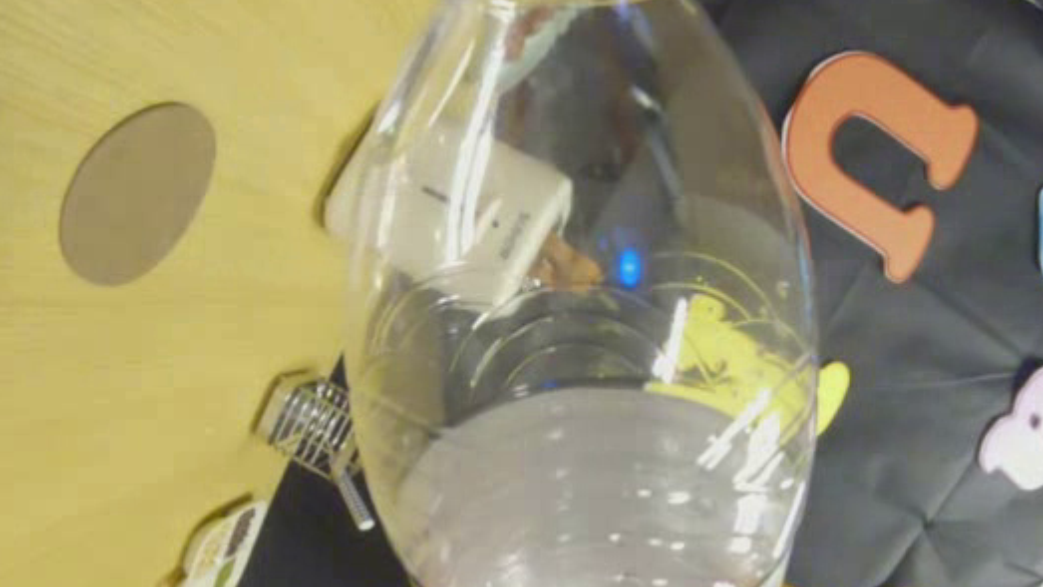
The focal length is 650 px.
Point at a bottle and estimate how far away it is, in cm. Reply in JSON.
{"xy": [583, 354], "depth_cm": 7.5}
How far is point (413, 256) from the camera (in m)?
0.077
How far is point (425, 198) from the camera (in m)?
0.075
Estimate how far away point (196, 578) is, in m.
0.572
